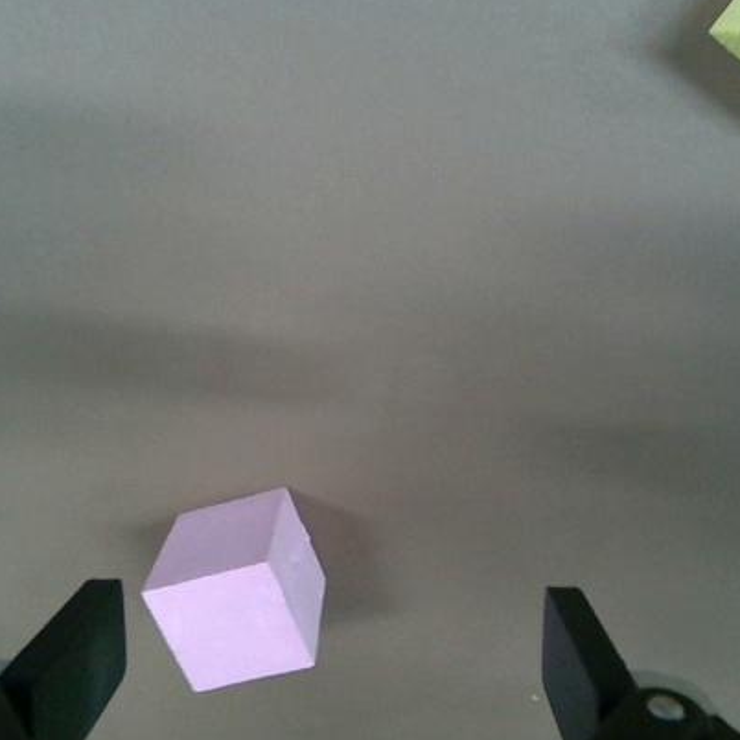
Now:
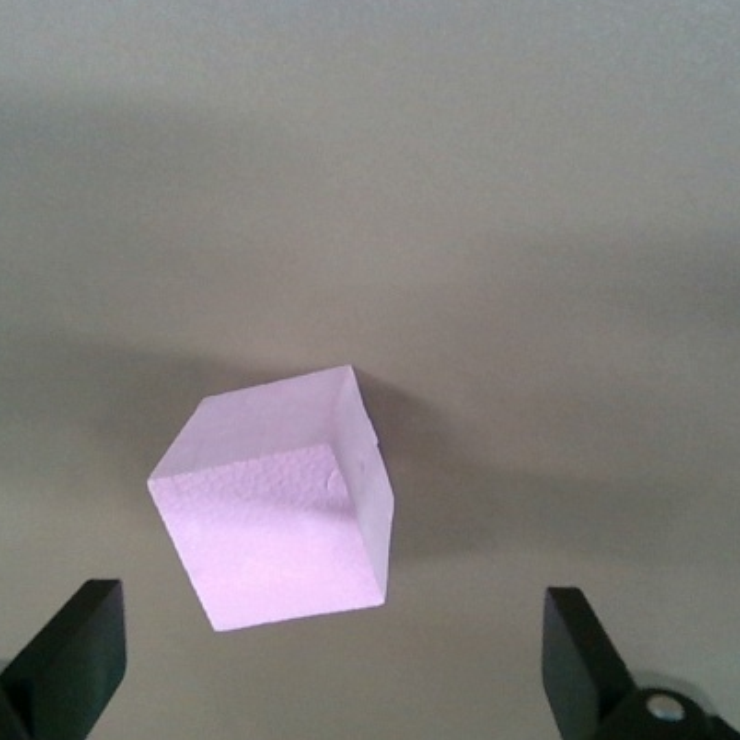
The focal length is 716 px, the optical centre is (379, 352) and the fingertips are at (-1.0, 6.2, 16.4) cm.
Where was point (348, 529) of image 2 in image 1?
[285, 617]
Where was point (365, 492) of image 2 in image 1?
[298, 585]
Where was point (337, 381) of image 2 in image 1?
[276, 501]
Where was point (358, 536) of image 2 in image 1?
[292, 621]
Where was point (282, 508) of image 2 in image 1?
[237, 606]
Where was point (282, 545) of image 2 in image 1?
[239, 631]
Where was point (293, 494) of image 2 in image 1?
[244, 597]
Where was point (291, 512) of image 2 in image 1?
[244, 608]
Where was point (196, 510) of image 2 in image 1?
[177, 611]
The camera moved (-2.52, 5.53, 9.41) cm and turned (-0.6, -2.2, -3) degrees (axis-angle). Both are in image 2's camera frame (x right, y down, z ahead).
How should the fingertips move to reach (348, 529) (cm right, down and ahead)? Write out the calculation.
In image 1: (285, 617)
Lens distortion: small
Corrected for the turn = (285, 617) rotated by (0.6, 2.2, 3) degrees = (300, 603)
Shift in y = 603 − 529 = 74 px
Pixels from centre = 603 − 352 = 251 px
Depth = (focal length × move down − pixels from centre × move ahead) / shift = (716 × 5.53 − 251 × 9.41) / 74 = (3959.48 − 2361.91) / 74 = 1597.57 / 74 = 21.6 cm
Right of the camera = (x − centre x) × depth / focal length = (348 − 379) × 21.6 / 716 = -0.9 cm
Down from the camera = (y − centre y) × depth / focal length = (529 − 352) × 21.6 / 716 = 5.3 cm
Offset = (right, down, depth) − fingertips = (-0.9, 5.3, 21.6) − (-1.0, 6.2, 16.4) = (0.1, -0.9, 5.2) cm
Is that point where the fingertips would close? no
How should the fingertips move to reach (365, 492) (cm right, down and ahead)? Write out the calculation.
In image 1: (298, 585)
Lens distortion: small
Corrected for the turn = (298, 585) rotated by (0.6, 2.2, 3) degrees = (314, 572)
Shift in y = 572 − 492 = 80 px
Pixels from centre = 572 − 352 = 220 px
Depth = (focal length × move down − pixels from centre × move ahead) / shift = (716 × 5.53 − 220 × 9.41) / 80 = (3959.48 − 2070.2) / 80 = 1889.28 / 80 = 23.6 cm
Right of the camera = (x − centre x) × depth / focal length = (365 − 379) × 23.6 / 716 = -0.5 cm
Down from the camera = (y − centre y) × depth / focal length = (492 − 352) × 23.6 / 716 = 4.6 cm
Offset = (right, down, depth) − fingertips = (-0.5, 4.6, 23.6) − (-1.0, 6.2, 16.4) = (0.5, -1.6, 7.2) cm
Is that point where the fingertips would close? no
